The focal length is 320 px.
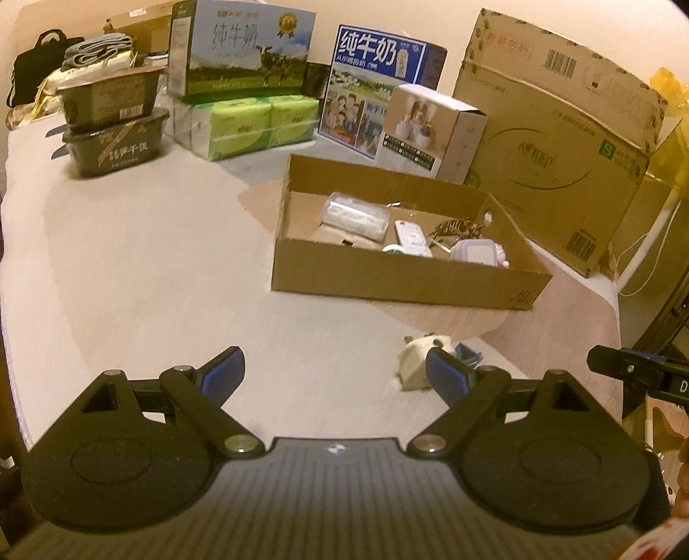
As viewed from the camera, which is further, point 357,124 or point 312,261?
point 357,124

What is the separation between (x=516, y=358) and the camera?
12.43 inches

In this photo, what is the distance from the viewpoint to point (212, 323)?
0.902ft

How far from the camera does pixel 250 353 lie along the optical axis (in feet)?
0.857

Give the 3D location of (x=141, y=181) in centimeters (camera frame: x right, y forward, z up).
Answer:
(-31.1, 43.1, 14.6)

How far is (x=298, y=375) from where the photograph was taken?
0.256m

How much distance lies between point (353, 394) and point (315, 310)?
9.5cm

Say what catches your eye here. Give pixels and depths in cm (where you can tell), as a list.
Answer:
- white product box (431, 129): 46.2 cm
- clear bag (355, 215)
- large cardboard box (550, 142): 44.1 cm
- white remote (411, 237): 41.8 cm
- shallow cardboard tray (387, 279): 31.7 cm
- tray stand milk cartons (241, 54): 47.1 cm

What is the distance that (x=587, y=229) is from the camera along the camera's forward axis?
17.99 inches

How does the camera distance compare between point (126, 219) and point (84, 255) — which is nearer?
point (84, 255)

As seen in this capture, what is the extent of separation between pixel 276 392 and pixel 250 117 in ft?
1.555

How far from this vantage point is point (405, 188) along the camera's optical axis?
0.483 m

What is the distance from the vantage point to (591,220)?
44.4 centimetres

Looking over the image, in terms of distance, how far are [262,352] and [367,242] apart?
0.652 ft

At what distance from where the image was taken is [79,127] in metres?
0.355

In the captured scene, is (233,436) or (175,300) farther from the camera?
(175,300)

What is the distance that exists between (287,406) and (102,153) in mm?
492

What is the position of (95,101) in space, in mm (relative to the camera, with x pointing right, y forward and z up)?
(-377, 341, 268)
